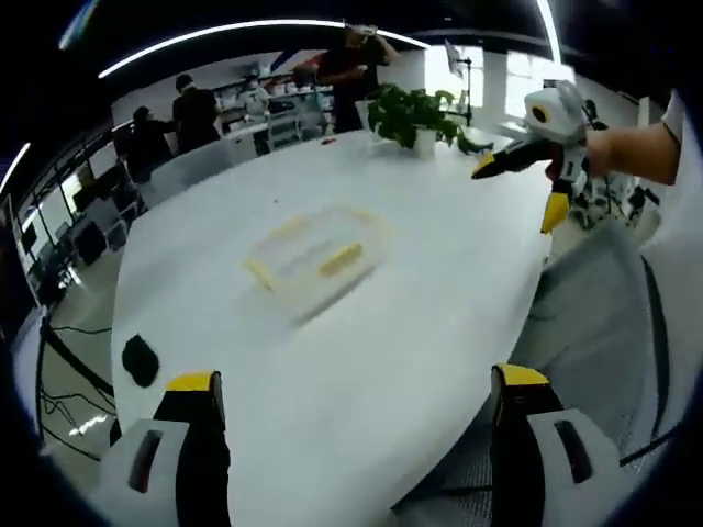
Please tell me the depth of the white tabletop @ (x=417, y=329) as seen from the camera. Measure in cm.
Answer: About 27.1 cm from the camera.
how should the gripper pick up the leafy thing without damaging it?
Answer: Grip it gently by the white pot and keep the jaws off the leaves.
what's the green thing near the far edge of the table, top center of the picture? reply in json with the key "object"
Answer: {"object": "potted plant"}
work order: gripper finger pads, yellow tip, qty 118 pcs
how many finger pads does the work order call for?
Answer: The work order calls for 118 pcs.
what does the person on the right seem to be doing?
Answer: holding up a hand-held gripper over the table
